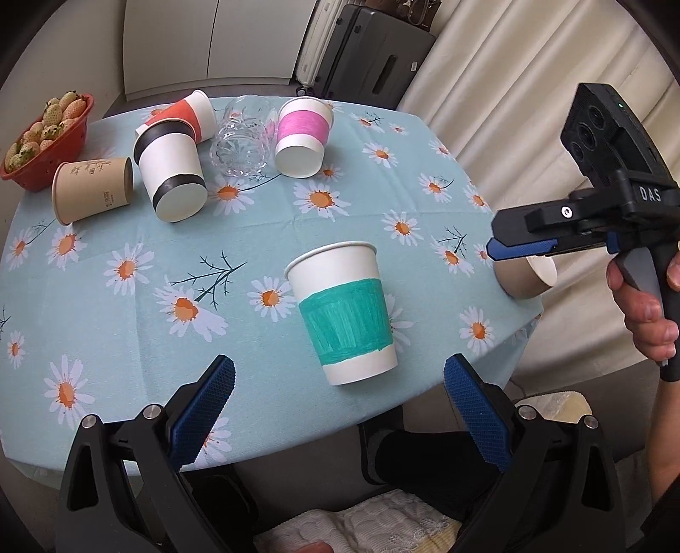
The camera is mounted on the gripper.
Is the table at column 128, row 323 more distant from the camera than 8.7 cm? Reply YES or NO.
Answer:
YES
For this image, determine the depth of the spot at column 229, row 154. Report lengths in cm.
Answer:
23.4
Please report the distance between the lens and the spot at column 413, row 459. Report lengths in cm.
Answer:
37.1
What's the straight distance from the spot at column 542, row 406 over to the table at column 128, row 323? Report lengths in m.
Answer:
0.766
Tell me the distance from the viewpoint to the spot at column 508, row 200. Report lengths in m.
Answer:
0.776
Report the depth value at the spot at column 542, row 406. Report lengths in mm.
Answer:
443
